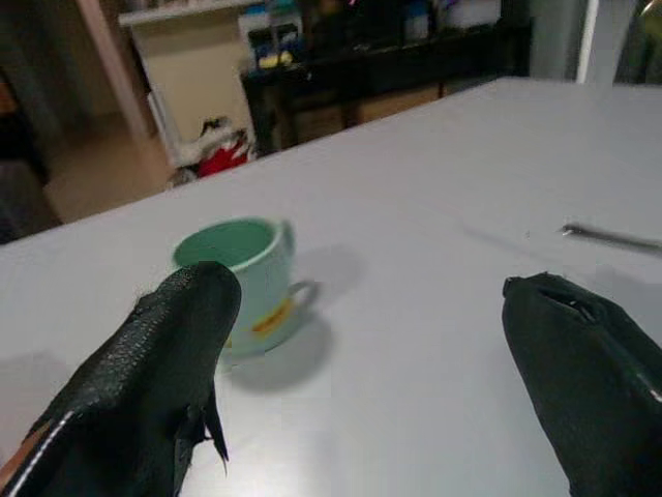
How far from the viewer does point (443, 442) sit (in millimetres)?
235

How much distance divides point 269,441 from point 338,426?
43 millimetres

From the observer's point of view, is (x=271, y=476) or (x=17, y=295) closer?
(x=271, y=476)

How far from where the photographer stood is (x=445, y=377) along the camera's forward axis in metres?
0.273

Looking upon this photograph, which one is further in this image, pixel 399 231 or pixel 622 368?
pixel 399 231

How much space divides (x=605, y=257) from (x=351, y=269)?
0.707 feet

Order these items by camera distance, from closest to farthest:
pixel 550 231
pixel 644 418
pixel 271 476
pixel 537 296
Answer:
pixel 644 418
pixel 537 296
pixel 271 476
pixel 550 231

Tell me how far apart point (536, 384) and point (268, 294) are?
0.738 ft

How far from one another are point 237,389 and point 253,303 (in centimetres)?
6.1

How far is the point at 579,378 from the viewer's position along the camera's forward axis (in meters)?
0.072

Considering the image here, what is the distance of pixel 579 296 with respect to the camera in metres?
0.081

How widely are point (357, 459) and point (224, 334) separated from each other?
0.575 ft

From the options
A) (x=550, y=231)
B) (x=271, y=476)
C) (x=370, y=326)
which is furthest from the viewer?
(x=550, y=231)

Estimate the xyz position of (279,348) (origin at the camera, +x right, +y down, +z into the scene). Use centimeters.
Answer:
(-4.1, 7.5, 31.8)

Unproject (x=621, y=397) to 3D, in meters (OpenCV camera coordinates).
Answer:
(0.044, 0.023, 0.064)

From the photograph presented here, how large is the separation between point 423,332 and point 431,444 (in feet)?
0.292

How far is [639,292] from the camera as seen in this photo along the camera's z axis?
1.010 feet

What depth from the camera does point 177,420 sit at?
6.9 cm

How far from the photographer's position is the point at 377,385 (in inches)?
10.85

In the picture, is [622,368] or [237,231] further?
[237,231]

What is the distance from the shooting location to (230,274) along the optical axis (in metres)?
0.099

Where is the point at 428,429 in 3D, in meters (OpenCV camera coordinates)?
(0.055, 0.104, 0.243)

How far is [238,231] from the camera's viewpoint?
12.93 inches
